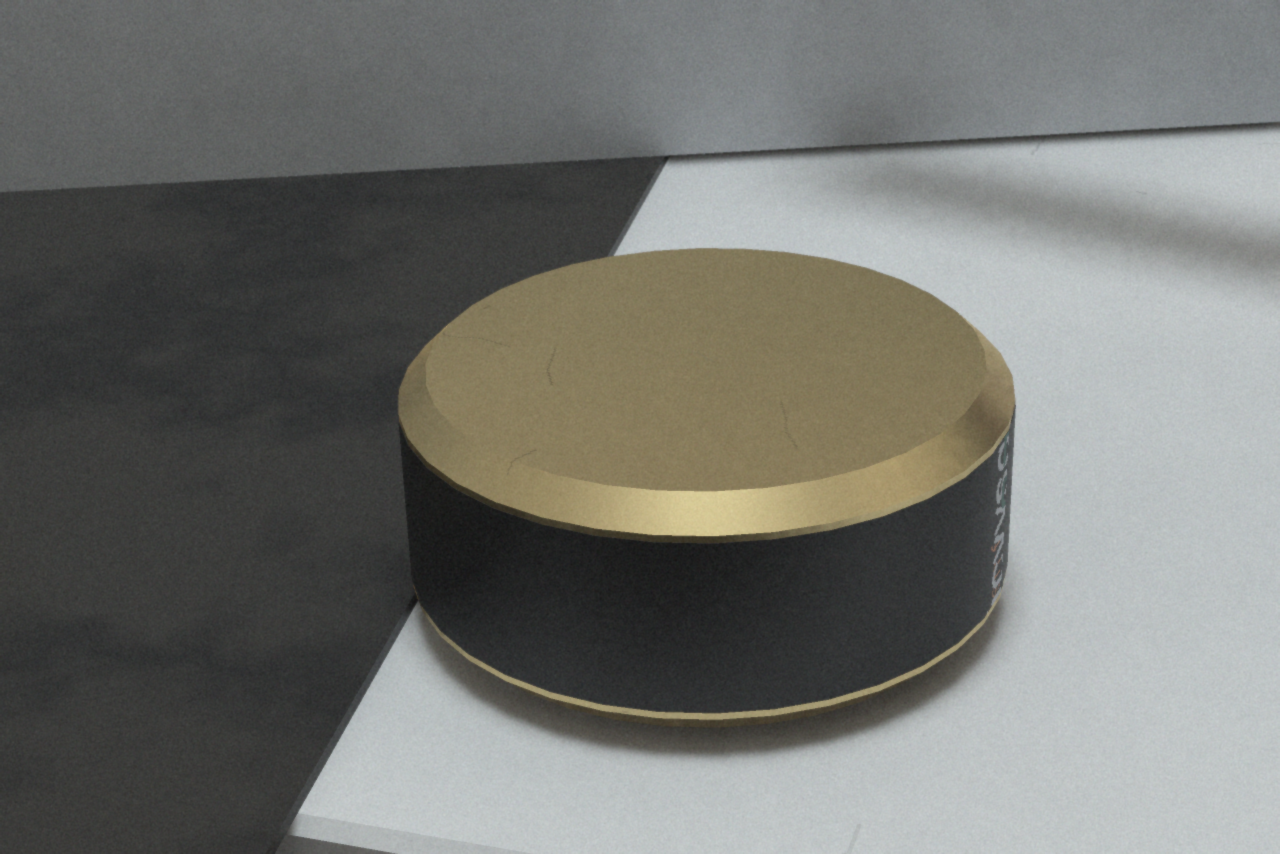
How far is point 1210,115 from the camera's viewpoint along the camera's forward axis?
0.495m

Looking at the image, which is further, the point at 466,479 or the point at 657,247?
the point at 657,247

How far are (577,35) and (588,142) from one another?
0.023m

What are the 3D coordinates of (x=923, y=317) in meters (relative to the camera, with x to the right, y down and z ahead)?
(0.040, -0.016, 0.330)

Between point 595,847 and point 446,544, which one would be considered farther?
point 446,544

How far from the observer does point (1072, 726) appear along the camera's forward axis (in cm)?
30.4

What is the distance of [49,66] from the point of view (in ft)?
1.541

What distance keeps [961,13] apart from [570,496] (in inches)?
8.90

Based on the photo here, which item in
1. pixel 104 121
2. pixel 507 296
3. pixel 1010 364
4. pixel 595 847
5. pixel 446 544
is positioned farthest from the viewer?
pixel 104 121

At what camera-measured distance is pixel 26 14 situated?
464 mm

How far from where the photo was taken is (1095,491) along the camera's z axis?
359 millimetres

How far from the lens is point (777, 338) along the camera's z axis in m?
0.325

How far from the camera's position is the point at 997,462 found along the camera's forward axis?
30.6 cm

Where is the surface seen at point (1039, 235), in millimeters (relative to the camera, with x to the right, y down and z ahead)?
(77, -37, 450)

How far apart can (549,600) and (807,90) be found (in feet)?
0.711

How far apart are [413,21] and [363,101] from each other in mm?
20

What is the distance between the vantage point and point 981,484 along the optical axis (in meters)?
0.302
